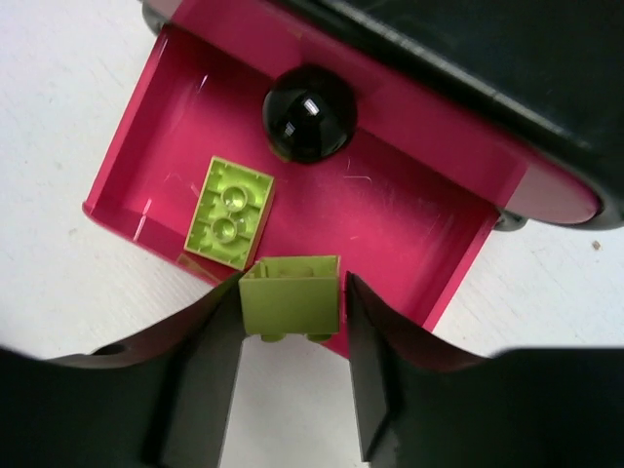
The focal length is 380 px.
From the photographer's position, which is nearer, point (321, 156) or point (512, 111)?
point (512, 111)

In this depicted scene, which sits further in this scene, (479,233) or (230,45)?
(479,233)

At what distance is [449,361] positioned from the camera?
68 millimetres

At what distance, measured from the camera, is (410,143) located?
13.1cm

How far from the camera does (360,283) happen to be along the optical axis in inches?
5.21

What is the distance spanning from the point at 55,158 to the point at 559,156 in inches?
12.31

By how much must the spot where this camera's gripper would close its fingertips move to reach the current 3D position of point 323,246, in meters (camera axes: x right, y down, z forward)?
(0.012, -0.013, 0.053)

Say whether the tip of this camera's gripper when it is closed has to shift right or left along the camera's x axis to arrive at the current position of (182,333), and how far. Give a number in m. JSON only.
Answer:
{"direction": "left", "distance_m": 0.023}

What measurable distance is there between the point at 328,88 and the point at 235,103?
101mm

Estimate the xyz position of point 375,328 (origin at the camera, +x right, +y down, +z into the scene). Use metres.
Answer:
(0.015, 0.021, 0.091)

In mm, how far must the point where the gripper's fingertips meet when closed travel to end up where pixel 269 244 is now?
57

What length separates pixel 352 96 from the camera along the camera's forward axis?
116 millimetres

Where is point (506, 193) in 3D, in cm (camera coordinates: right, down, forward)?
(6.5, -1.5, 12.7)

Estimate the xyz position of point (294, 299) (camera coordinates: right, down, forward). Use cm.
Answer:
(-0.6, 2.0, 12.5)

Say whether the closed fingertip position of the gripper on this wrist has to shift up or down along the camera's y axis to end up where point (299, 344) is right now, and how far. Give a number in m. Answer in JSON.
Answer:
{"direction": "down", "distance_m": 0.059}

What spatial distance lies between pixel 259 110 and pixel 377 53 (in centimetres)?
11.5

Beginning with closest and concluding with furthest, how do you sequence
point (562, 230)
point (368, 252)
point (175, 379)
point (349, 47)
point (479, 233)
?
point (175, 379) < point (349, 47) < point (479, 233) < point (368, 252) < point (562, 230)

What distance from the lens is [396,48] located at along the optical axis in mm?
90

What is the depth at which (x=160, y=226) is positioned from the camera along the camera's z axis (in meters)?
0.199

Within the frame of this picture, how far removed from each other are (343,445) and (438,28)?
0.270 m

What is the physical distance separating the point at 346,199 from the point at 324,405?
0.158m

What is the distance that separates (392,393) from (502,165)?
0.248 ft

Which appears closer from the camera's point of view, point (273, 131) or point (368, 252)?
point (273, 131)

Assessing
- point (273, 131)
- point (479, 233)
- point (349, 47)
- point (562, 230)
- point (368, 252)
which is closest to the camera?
point (349, 47)

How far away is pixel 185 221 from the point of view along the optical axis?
20.4cm

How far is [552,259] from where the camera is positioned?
269mm

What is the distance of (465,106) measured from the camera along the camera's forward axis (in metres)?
0.093
